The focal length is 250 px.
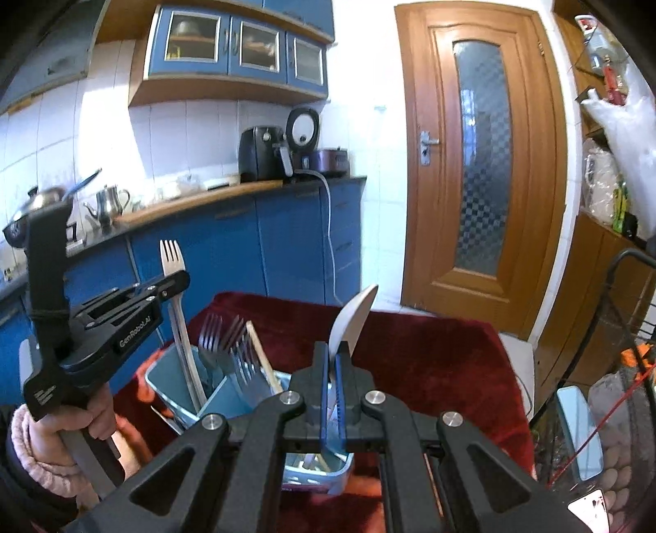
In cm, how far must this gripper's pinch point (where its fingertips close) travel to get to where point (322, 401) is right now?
4.7

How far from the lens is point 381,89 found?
1062 millimetres

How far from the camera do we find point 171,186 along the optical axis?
80.9 cm

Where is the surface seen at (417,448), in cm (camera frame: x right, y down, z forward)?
(2.4, 4.4, 5.5)

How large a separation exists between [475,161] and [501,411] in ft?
3.842

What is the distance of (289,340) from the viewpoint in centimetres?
40.1

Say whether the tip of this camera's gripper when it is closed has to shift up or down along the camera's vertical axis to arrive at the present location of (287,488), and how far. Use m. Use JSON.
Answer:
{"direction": "down", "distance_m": 0.152}

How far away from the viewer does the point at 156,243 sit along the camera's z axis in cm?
58.1

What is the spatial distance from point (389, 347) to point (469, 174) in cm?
109.1

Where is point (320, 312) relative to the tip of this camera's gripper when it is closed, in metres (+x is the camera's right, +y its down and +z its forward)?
(-0.017, 0.015, 0.340)

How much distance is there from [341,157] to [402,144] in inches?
13.62

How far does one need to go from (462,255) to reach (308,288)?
2.750 ft

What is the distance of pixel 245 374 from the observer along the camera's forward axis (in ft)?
0.560

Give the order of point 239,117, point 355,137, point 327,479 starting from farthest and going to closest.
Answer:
1. point 355,137
2. point 239,117
3. point 327,479

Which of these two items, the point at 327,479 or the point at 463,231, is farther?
the point at 463,231

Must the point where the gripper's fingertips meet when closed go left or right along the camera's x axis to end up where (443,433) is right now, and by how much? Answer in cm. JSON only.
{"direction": "right", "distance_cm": 3.3}

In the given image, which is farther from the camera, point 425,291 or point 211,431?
point 425,291

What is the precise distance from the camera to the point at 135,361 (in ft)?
1.895

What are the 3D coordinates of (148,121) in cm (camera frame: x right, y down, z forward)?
(-82.8, -74.7, 74.2)

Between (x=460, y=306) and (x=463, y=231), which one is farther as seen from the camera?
(x=460, y=306)

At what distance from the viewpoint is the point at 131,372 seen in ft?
1.862

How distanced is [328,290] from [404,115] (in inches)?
41.62

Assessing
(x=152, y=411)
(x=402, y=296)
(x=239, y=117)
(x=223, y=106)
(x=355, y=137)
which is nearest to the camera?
(x=152, y=411)

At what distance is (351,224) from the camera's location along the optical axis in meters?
1.411

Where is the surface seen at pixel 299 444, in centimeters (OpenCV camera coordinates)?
(-0.9, 4.9, 6.6)

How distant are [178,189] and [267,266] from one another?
497 millimetres

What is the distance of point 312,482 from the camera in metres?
0.152
